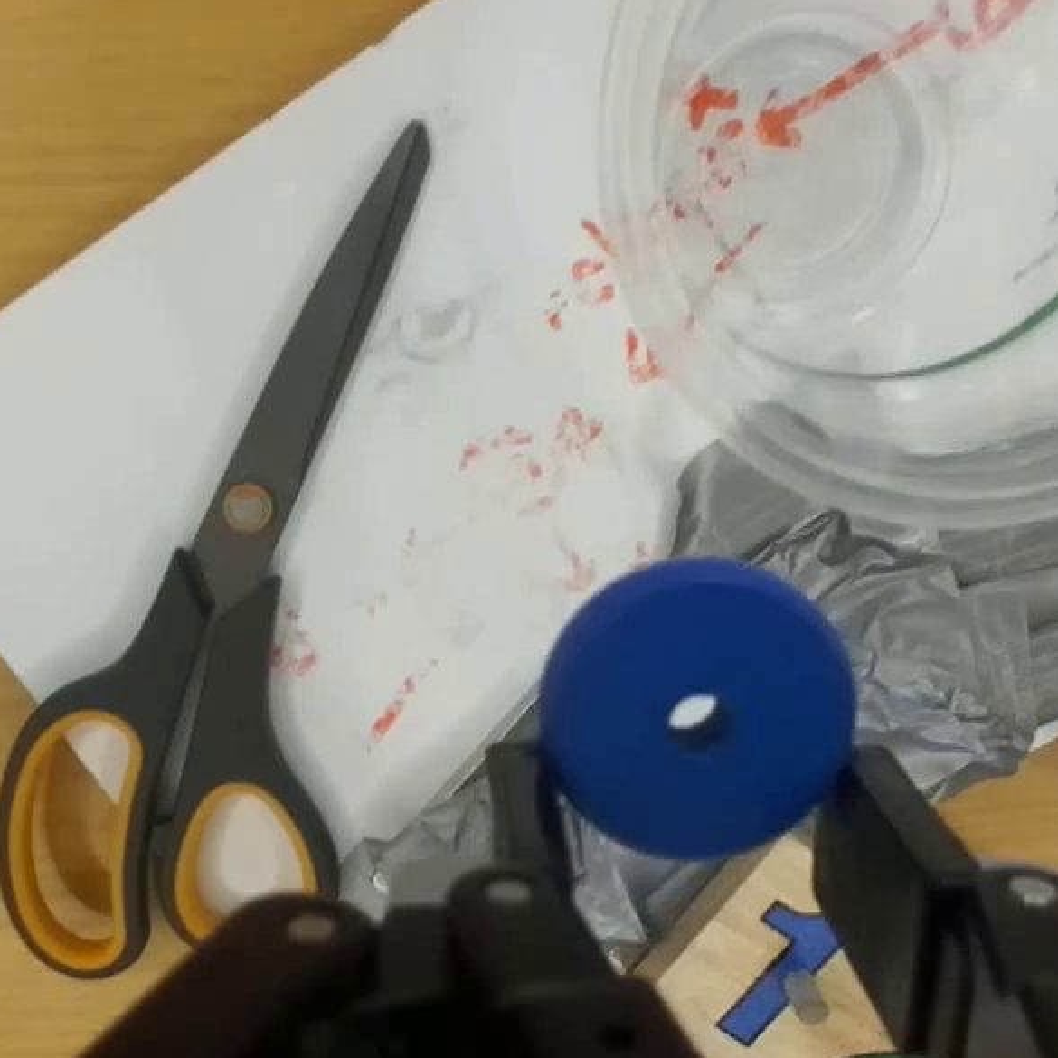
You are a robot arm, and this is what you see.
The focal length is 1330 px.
Prompt: Is the blue token narrow enough to fit between fingers with a 0.09 m opening?
Response: Yes.

Prompt: Which way along the image's horizontal axis does the blue token need to go to meet the scissors? Reply with left or right.
Response: Left.

Prompt: Is the blue token at a larger or smaller distance from the camera than the scissors? Say farther or closer.
Response: Closer.

